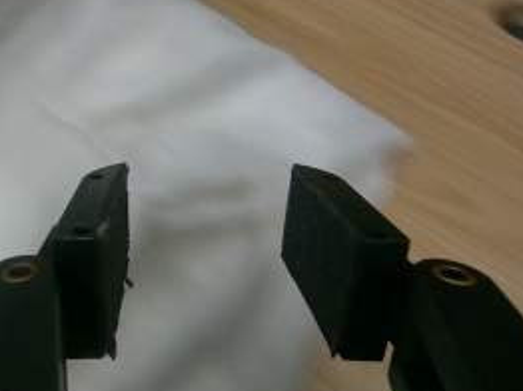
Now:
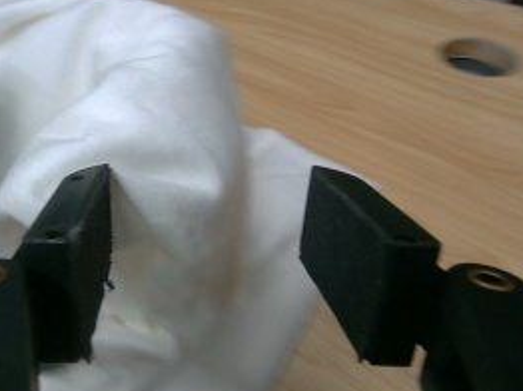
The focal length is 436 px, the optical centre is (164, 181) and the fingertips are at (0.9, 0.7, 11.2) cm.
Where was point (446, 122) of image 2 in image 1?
[499, 94]
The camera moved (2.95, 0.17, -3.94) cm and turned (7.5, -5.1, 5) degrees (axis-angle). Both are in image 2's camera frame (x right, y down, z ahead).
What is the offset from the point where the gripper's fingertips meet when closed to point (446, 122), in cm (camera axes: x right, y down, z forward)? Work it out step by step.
Match in image 1: (499, 94)
Lens distortion: small
With the camera's turn undone = (499, 94) rotated by (-7.5, 5.1, -5) degrees = (549, 116)
Parallax in x = 549 − 446 = 103 px
Pixels from centre = 549 − 164 = 385 px
Depth = (focal length × move right − pixels from centre × move ahead) ÷ parallax = (436 × 2.95 − 385 × (-3.94)) ÷ 103 = (1286.2 − (-1516.9)) ÷ 103 = 2803.1 ÷ 103 = 27.2 cm
Right of the camera = (x − centre x) × depth ÷ focal length = (446 − 164) × 27.2 ÷ 436 = 17.6 cm
Down from the camera = (y − centre y) × depth ÷ focal length = (122 − 181) × 27.2 ÷ 436 = -3.7 cm
Offset = (right, down, depth) − fingertips = (17.6, -3.7, 27.2) − (0.9, 0.7, 11.2) = (16.7, -4.4, 16.0) cm
Between the fingers? no
